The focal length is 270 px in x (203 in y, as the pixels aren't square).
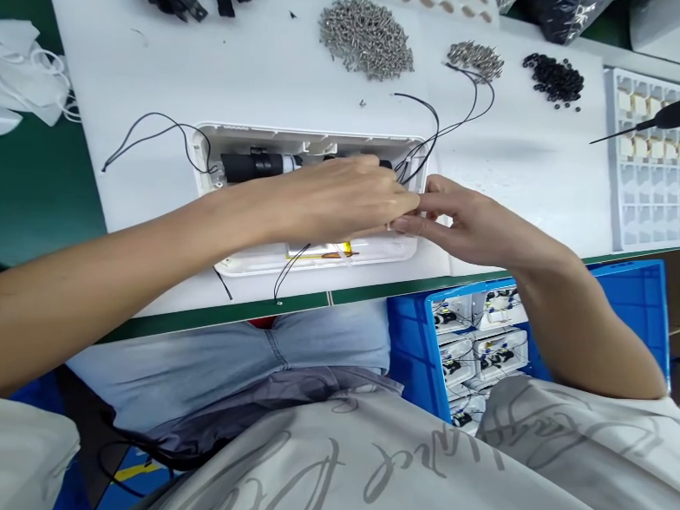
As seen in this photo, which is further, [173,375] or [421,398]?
[421,398]

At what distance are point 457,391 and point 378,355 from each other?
36.8cm

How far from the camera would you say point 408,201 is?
20.0cm

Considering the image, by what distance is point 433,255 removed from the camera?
29.9cm

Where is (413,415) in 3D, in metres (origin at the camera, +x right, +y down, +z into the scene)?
(0.070, 0.204, 0.245)

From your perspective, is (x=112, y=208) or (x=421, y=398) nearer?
(x=112, y=208)

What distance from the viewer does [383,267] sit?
27.2 cm

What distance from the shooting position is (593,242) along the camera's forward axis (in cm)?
42.8

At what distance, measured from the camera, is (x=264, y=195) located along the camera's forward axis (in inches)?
6.78

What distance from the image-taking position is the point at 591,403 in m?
0.238

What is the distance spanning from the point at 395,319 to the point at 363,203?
1.653 ft

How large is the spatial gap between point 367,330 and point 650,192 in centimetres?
57.9

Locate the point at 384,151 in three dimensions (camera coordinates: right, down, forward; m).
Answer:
(0.039, -0.122, 0.259)

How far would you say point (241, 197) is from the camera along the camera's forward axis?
0.555ft

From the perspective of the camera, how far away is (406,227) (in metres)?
0.245

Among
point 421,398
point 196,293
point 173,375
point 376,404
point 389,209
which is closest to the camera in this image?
point 389,209

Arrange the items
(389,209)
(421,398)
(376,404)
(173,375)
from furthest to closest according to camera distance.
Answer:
(421,398) > (173,375) > (376,404) > (389,209)

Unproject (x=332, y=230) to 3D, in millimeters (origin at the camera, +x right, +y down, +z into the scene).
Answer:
(-6, -21, 186)

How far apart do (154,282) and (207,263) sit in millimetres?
32

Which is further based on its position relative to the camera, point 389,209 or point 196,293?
point 196,293

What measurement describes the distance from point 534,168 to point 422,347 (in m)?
0.423

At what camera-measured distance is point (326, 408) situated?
0.273 m

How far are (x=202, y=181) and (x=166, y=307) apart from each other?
13.0cm
